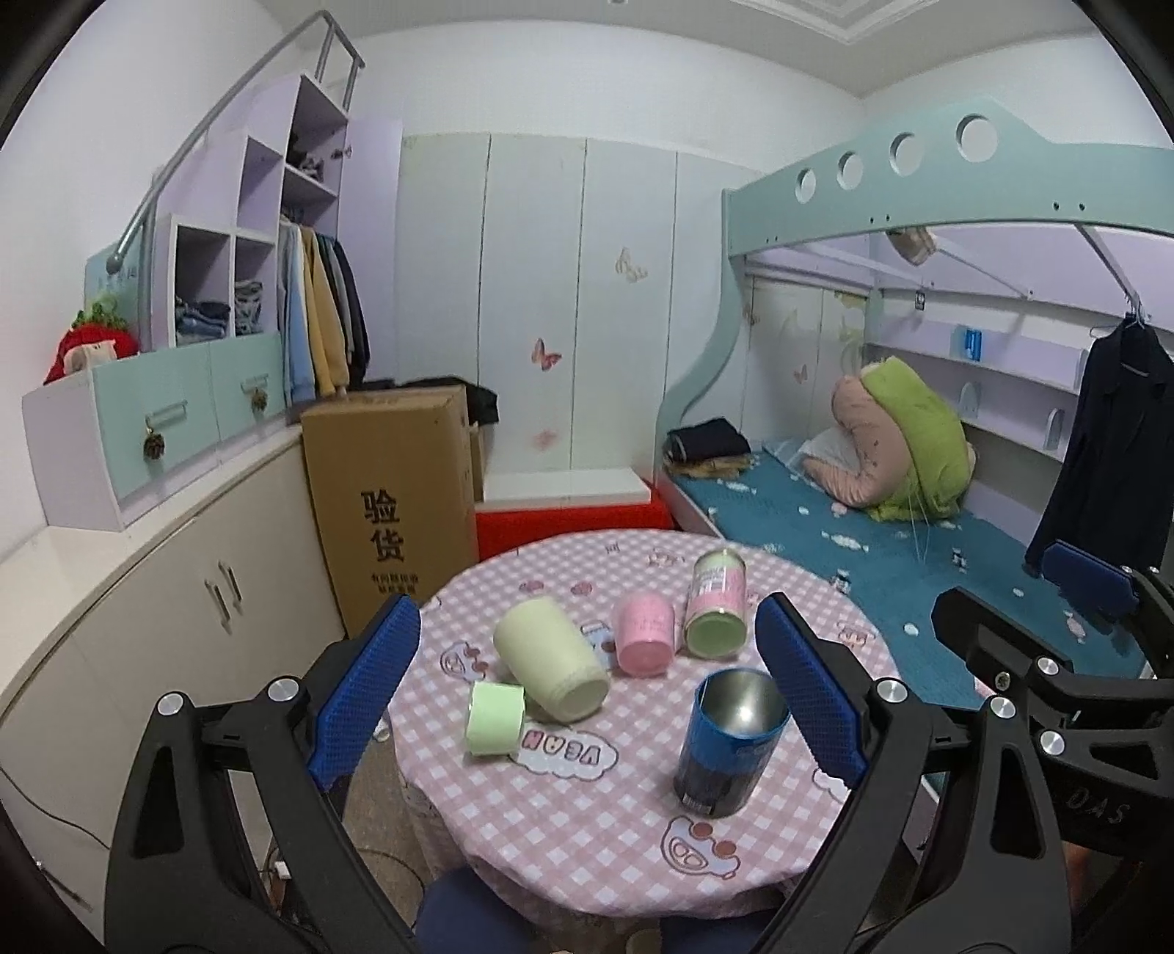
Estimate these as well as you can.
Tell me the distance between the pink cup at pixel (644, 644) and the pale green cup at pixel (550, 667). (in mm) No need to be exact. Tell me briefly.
Around 100 mm, point to point.

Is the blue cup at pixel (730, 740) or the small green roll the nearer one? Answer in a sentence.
Pretty sure it's the blue cup.

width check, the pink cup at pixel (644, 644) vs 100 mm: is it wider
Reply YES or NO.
NO.

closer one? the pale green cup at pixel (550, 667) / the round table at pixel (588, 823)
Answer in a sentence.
The round table is closer to the camera.

